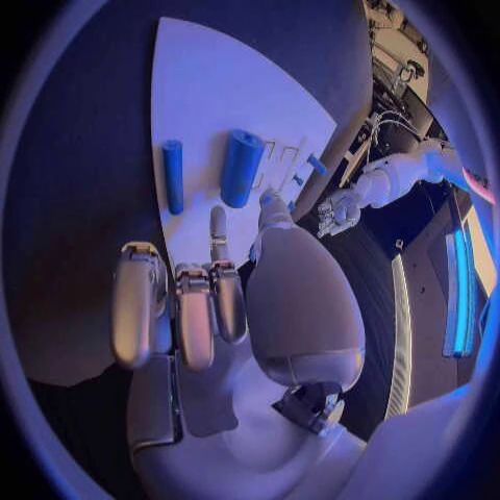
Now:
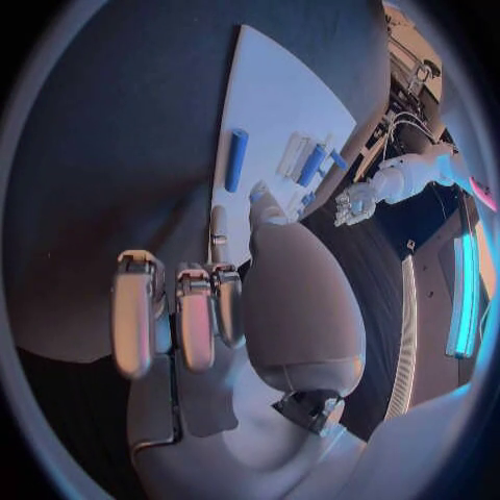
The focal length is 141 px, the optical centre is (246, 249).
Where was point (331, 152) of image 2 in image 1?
[309, 157]
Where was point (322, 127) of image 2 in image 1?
[294, 129]
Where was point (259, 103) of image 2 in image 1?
[199, 105]
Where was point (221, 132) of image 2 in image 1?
[152, 147]
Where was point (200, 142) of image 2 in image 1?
[130, 164]
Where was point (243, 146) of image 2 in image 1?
[176, 161]
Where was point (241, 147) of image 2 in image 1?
[173, 163]
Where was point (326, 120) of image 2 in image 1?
[298, 120]
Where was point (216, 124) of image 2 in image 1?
[145, 140]
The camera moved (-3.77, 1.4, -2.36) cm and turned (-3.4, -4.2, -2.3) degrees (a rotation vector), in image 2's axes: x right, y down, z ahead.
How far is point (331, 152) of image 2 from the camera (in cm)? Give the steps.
In image 1: (309, 157)
Lens distortion: too large to triangulate
Estimated depth ≈ 25.2 cm
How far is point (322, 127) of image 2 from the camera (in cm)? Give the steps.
In image 1: (294, 129)
Lens distortion: too large to triangulate
Estimated depth ≈ 18.0 cm
